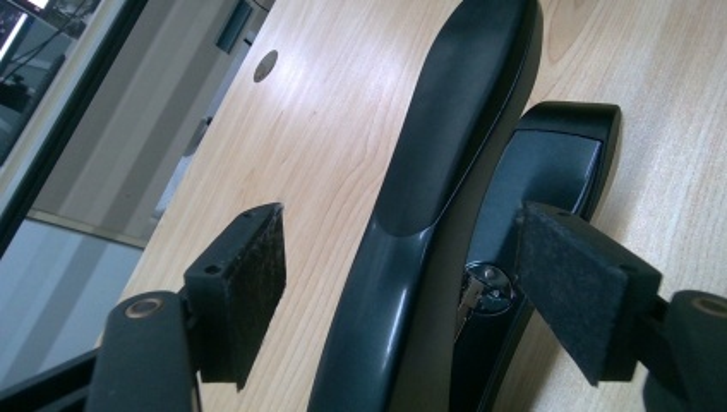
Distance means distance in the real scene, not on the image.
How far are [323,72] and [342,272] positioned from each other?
224mm

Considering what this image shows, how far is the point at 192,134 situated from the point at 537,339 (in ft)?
5.038

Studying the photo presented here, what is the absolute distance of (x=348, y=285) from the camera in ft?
0.436

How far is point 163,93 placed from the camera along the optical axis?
1.355 meters

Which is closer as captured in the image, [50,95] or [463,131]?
[463,131]

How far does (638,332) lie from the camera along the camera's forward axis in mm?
66

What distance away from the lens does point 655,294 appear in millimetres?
65

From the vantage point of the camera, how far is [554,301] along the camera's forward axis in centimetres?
8.5

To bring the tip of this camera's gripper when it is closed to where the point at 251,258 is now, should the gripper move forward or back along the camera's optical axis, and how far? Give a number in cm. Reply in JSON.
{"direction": "back", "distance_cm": 3.4}

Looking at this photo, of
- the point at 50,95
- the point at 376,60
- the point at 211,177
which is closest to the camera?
the point at 376,60

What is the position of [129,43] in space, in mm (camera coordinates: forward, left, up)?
(1249, 797, 546)

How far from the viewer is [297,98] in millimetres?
400

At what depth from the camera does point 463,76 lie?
118 millimetres

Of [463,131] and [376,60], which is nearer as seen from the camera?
[463,131]

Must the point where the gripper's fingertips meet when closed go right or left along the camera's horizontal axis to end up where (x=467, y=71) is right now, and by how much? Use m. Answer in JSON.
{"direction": "right", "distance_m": 0.023}

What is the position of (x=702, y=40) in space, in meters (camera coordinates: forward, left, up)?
(0.171, -0.156, 0.076)

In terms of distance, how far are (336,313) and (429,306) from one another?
0.035m

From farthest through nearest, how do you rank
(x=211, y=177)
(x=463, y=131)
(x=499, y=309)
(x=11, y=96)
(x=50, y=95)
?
(x=11, y=96), (x=50, y=95), (x=211, y=177), (x=499, y=309), (x=463, y=131)

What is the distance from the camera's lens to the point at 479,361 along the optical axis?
0.542ft

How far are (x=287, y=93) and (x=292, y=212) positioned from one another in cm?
16.3

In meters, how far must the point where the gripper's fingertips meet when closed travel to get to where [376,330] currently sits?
0.034

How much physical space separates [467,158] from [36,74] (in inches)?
83.81

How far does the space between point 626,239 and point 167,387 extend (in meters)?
0.180

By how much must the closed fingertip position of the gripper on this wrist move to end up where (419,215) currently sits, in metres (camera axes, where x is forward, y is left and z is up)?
(0.005, -0.008, 0.004)

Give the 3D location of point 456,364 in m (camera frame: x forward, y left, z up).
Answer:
(0.171, -0.042, -0.073)

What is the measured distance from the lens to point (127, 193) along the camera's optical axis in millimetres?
1333

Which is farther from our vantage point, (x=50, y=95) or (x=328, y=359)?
(x=50, y=95)
